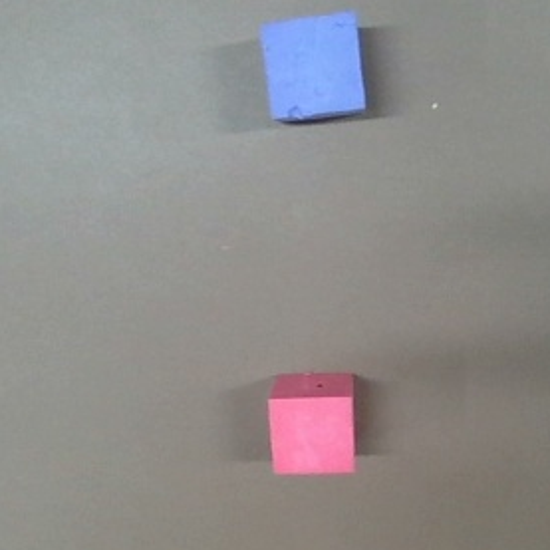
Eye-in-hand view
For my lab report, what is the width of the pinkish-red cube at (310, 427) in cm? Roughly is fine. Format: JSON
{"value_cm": 6}
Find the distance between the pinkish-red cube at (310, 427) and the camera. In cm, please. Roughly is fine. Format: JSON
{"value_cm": 56}
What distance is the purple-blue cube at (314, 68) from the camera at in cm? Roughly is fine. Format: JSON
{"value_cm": 49}
